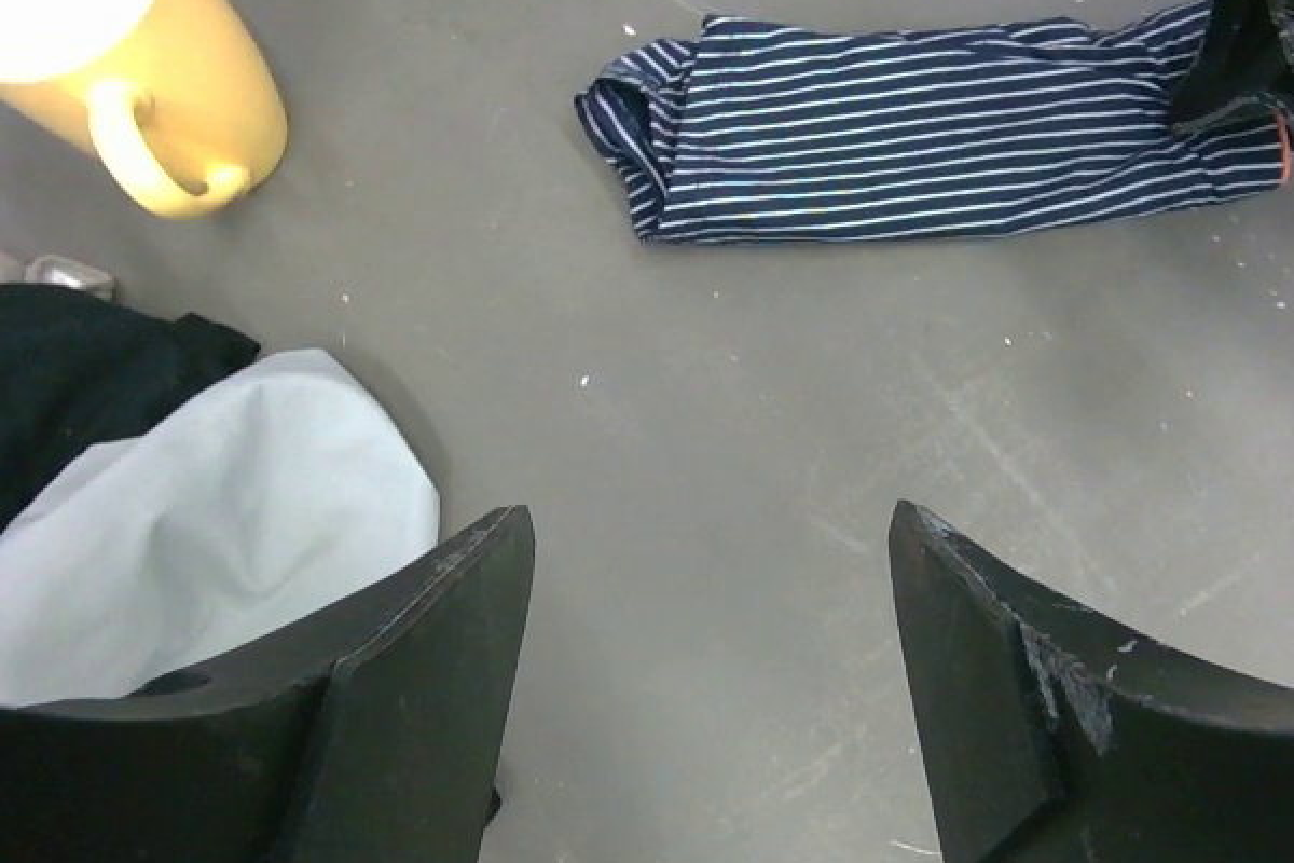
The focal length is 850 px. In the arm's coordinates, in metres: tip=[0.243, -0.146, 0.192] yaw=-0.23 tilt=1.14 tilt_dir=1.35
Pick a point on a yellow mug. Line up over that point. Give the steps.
Yellow mug: at (175, 104)
Where the gripper would land: (729, 595)
Offset right in the picture ≈ -0.188 m
Offset up in the picture ≈ 0.160 m
Picture right, in the arm's axes = (cos(yaw), sin(yaw)) = (cos(-0.23), sin(-0.23)) = (0.974, -0.228)
Picture up, in the arm's axes = (-sin(yaw), cos(yaw)) = (0.228, 0.974)
Move = offset right * picture right + offset up * picture up = -0.188 * (0.974, -0.228) + 0.160 * (0.228, 0.974) = (-0.147, 0.199) m
Target = tip + move = (0.243, -0.146) + (-0.147, 0.199) = (0.096, 0.053) m
Length of the move = sqrt((-0.147)^2 + 0.199^2) = 0.247 m
Already lined up (within 0.02 m)? 0.247 >= 0.02, so no
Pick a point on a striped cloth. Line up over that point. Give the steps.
Striped cloth: at (764, 132)
Where the gripper would land: (729, 595)
Offset right in the picture ≈ 0.017 m
Offset up in the picture ≈ 0.177 m
Picture right, in the arm's axes = (cos(yaw), sin(yaw)) = (cos(-0.23), sin(-0.23)) = (0.974, -0.228)
Picture up, in the arm's axes = (-sin(yaw), cos(yaw)) = (0.228, 0.974)
Move = offset right * picture right + offset up * picture up = 0.017 * (0.974, -0.228) + 0.177 * (0.228, 0.974) = (0.057, 0.169) m
Target = tip + move = (0.243, -0.146) + (0.057, 0.169) = (0.300, 0.023) m
Length of the move = sqrt(0.057^2 + 0.169^2) = 0.178 m
Already lined up (within 0.02 m)? 0.178 >= 0.02, so no
